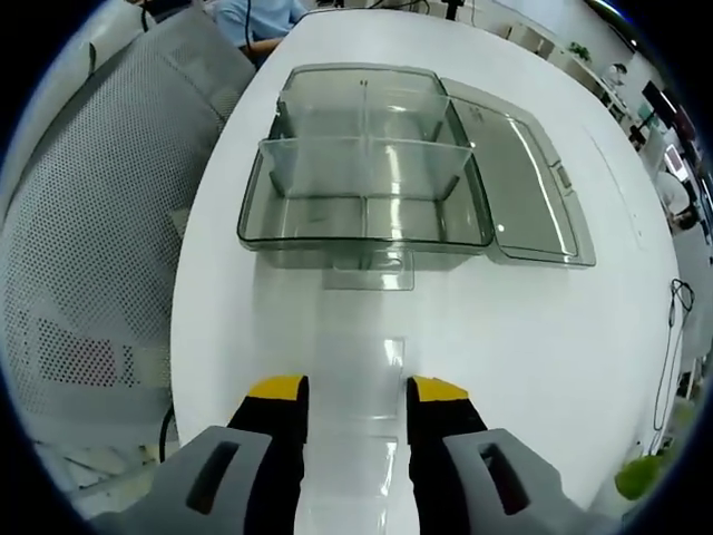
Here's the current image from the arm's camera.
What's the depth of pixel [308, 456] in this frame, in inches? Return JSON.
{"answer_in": 4.2}
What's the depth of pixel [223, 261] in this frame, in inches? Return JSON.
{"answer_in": 5.4}
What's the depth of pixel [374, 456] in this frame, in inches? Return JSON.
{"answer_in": 4.2}
